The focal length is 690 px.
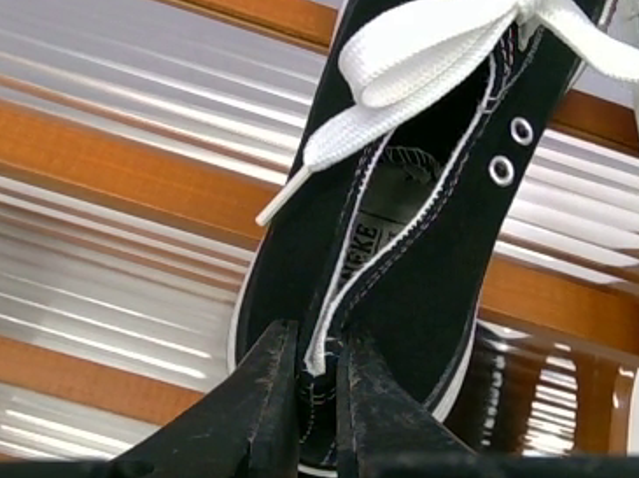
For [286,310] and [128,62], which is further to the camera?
[128,62]

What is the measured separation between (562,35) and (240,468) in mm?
130

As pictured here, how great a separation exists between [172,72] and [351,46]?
0.409 feet

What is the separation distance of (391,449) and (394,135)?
0.097 m

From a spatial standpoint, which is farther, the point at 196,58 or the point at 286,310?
the point at 196,58

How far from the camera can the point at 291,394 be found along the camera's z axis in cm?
11.1

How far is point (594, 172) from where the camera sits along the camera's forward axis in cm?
24.2

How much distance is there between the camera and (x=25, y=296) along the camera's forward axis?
478 mm

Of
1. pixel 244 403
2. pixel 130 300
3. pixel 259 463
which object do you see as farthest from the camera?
pixel 130 300

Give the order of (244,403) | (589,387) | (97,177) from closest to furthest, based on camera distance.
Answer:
1. (244,403)
2. (97,177)
3. (589,387)

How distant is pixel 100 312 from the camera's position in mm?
483

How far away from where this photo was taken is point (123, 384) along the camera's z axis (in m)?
0.320

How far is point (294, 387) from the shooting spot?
0.382ft

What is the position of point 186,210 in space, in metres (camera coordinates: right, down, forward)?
(-0.041, -0.009, 0.216)

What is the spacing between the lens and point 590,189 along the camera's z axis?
0.793 feet

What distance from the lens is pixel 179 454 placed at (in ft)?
0.260

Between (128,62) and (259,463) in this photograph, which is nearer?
(259,463)

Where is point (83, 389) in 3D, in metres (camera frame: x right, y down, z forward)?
(-0.109, 0.070, 0.317)

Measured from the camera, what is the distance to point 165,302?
1.609ft

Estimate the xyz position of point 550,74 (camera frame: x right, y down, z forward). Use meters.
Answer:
(0.060, -0.043, 0.177)

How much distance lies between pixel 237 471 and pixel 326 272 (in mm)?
75

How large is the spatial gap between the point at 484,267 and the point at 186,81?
0.138 meters

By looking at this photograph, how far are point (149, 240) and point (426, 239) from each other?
360mm
